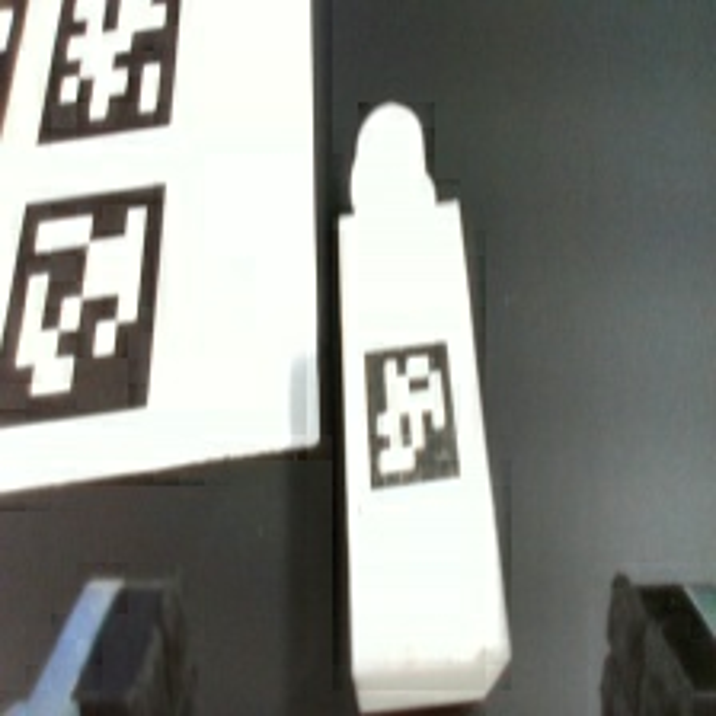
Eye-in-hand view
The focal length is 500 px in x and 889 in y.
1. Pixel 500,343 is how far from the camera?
151 millimetres
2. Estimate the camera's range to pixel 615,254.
158 millimetres
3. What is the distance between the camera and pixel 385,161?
143 millimetres
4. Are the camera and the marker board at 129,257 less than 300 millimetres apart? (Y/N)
Y
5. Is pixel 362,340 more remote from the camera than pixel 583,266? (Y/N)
N
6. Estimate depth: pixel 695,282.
155 millimetres
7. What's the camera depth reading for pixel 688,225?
161 millimetres
